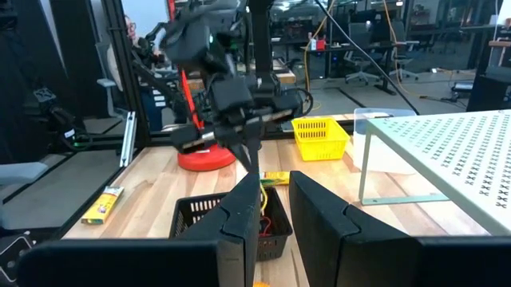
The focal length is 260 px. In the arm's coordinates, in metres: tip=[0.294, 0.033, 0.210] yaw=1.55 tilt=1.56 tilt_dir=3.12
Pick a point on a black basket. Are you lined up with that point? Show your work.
Black basket: pixel (194, 206)
Going straight down, the gripper lands: below the picture
Offset right in the picture ≈ -0.122 m
Offset up in the picture ≈ 0.247 m
Picture right, in the arm's axes = (cos(yaw), sin(yaw)) = (cos(1.55), sin(1.55)) = (0.021, 1.000)
Picture up, in the arm's axes = (-sin(yaw), cos(yaw)) = (-1.000, 0.021)
Move = offset right · picture right + offset up · picture up = -0.122 · (0.021, 1.000) + 0.247 · (-1.000, 0.021) = (-0.250, -0.117) m
Target = tip + move = (0.294, 0.033) + (-0.250, -0.117) = (0.044, -0.084) m
Distance to move = √((-0.250)² + (-0.117)²) = 0.276 m
Lined up (within 0.02 m)? 0.276 ≥ 0.02, so no
